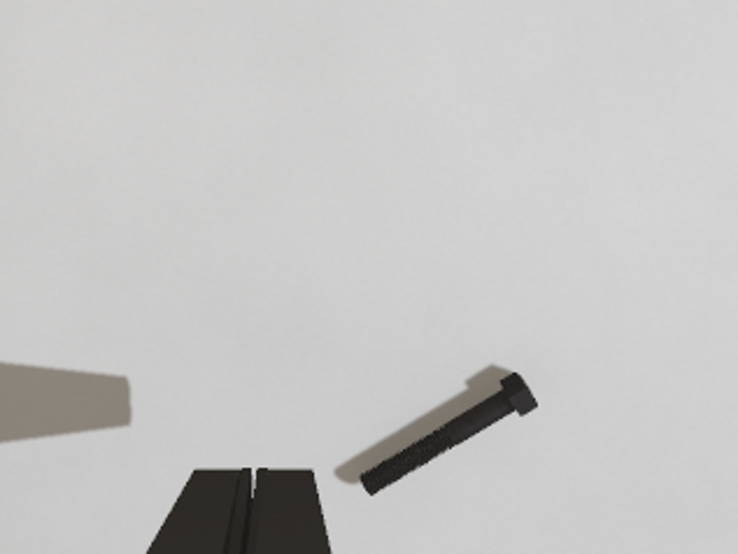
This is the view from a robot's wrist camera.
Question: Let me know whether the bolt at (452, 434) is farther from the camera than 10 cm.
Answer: Yes.

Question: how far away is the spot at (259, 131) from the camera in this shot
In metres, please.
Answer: 0.161 m.

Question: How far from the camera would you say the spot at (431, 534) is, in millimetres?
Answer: 184 mm.

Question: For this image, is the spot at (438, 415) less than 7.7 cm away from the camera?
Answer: No.

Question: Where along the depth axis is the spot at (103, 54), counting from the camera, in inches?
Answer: 6.2 in.

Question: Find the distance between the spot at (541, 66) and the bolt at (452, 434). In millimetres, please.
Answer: 59 mm.

